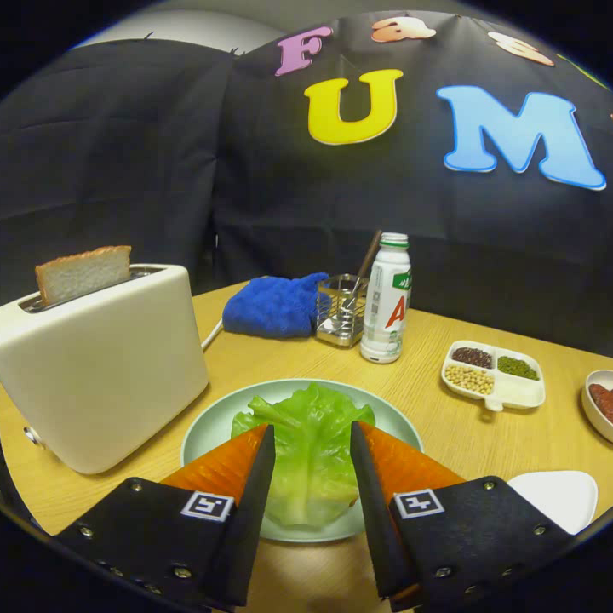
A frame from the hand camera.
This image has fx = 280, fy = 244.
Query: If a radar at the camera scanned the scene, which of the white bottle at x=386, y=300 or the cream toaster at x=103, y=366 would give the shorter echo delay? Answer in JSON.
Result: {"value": "the cream toaster"}
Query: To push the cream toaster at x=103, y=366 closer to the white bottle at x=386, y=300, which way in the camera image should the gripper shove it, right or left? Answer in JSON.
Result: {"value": "right"}
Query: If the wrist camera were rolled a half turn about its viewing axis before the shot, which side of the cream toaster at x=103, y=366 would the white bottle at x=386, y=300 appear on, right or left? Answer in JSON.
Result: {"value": "left"}
